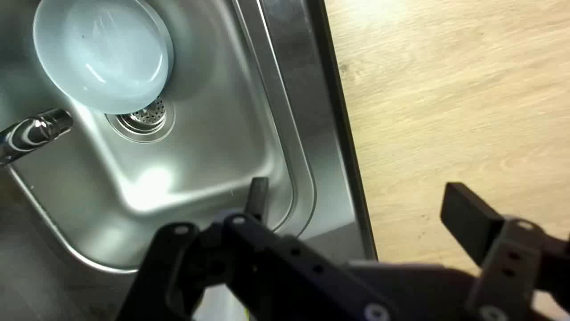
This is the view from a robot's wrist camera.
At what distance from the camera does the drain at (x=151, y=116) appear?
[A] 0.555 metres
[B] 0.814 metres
[A]
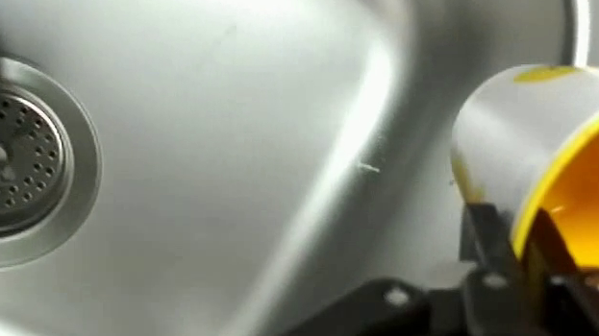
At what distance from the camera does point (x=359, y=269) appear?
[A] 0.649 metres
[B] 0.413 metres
[B]
